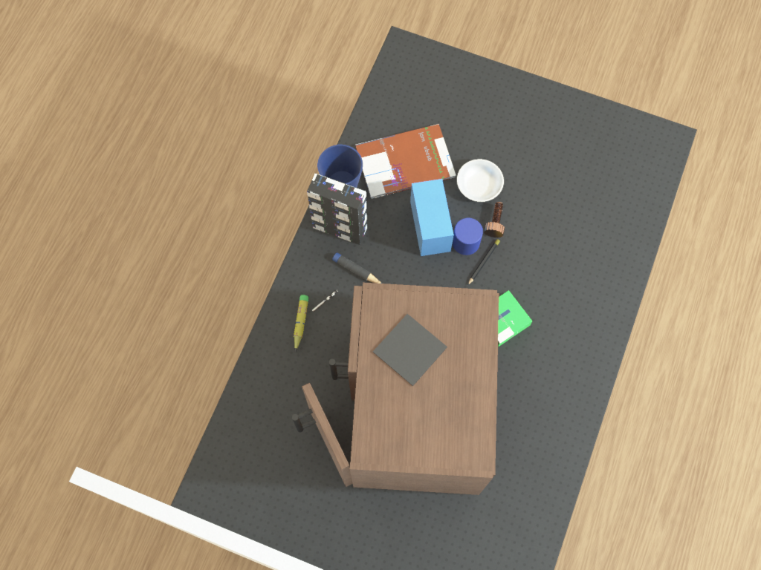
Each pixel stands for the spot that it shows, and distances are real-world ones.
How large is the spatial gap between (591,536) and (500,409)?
0.865m

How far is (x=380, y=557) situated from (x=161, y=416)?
3.472 feet

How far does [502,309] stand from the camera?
179.1 centimetres

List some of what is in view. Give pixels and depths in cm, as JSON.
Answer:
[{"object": "marker", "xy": [354, 268], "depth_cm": 182.9}, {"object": "bowl", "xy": [480, 180], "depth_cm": 190.4}]

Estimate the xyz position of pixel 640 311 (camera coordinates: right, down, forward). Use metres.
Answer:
(0.719, 0.073, 2.644)

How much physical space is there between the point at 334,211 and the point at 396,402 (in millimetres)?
403

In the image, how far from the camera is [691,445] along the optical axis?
8.275 feet

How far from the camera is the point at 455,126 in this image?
194.8cm

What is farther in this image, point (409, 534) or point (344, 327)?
point (344, 327)

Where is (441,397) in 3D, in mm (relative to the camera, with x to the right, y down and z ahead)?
(97, 181, 1539)

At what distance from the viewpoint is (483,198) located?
74.24 inches

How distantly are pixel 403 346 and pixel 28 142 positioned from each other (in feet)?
5.664

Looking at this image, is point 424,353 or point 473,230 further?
point 473,230

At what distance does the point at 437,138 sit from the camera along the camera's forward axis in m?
1.928

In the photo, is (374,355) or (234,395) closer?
(374,355)

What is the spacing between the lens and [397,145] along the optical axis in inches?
75.68

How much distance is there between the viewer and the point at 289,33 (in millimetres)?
2935

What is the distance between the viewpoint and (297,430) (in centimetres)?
168.6
